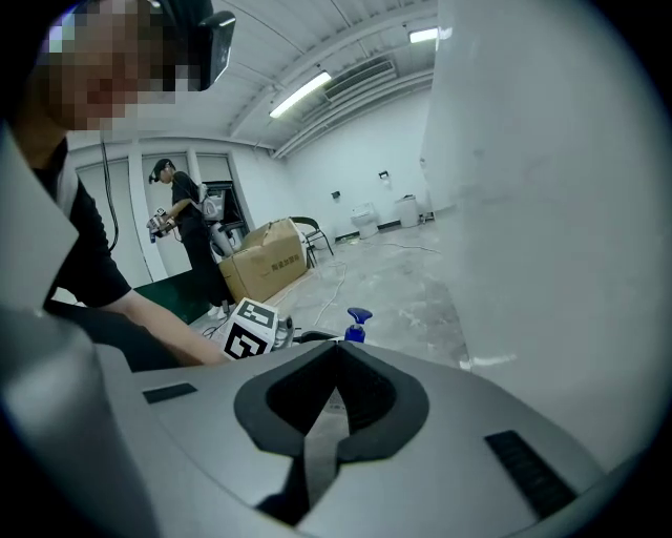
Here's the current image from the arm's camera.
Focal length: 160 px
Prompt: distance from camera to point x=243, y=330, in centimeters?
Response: 17.2

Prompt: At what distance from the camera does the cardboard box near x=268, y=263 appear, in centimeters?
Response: 136.0

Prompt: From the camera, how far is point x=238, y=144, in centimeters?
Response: 264.2

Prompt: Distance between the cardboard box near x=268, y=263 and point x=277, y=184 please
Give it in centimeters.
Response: 299.9

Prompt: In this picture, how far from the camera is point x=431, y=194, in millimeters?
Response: 566

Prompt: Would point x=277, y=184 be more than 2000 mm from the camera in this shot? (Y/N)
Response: Y

